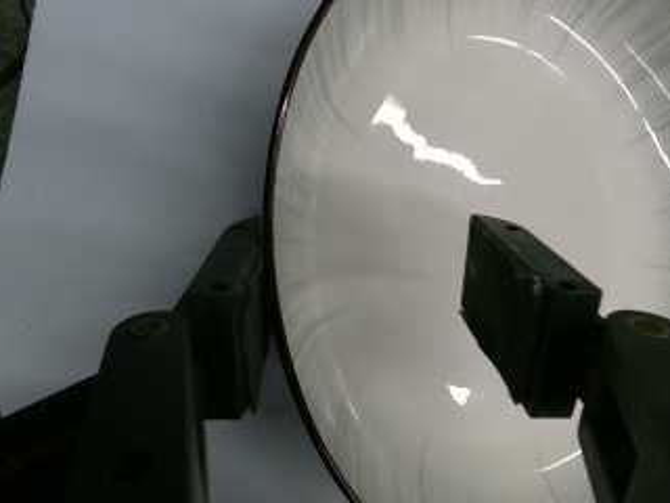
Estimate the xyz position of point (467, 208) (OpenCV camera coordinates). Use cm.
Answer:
(4.1, -1.3, 13.9)

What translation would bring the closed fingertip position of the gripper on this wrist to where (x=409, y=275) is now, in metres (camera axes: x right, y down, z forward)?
(0.010, 0.005, 0.018)

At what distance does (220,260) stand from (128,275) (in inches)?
1.36

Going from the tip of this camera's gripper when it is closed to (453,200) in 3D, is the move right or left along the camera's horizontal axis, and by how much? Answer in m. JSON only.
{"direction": "right", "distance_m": 0.024}

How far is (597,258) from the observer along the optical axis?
0.539 feet

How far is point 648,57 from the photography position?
15.4 cm

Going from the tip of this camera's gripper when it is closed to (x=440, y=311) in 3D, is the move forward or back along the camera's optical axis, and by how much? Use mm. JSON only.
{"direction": "forward", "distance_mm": 23}

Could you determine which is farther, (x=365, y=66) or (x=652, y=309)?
(x=652, y=309)

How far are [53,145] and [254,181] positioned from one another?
0.044m

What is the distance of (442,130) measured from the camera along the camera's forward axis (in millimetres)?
136

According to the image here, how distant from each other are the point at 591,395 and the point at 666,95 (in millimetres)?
138

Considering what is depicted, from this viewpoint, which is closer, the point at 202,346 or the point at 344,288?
the point at 202,346

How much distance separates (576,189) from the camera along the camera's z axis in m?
0.160

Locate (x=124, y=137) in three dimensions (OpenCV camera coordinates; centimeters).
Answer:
(-4.8, -2.6, 10.4)

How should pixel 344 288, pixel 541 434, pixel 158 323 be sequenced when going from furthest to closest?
1. pixel 541 434
2. pixel 344 288
3. pixel 158 323

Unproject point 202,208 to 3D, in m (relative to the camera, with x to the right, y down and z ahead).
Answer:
(-0.032, -0.010, 0.111)

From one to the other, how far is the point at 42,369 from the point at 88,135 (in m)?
0.052

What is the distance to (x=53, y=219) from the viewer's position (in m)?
0.098

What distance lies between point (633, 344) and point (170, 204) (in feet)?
0.316

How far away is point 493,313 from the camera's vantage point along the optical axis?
0.092 m

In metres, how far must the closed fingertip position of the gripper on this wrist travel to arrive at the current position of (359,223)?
0.016

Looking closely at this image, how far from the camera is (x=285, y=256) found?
0.112 meters

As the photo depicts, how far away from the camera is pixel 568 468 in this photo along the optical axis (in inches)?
6.05

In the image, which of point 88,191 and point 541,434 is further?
point 541,434

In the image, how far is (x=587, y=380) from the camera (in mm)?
76

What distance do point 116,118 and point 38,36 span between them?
0.022m

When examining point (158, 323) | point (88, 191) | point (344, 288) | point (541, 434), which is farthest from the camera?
point (541, 434)
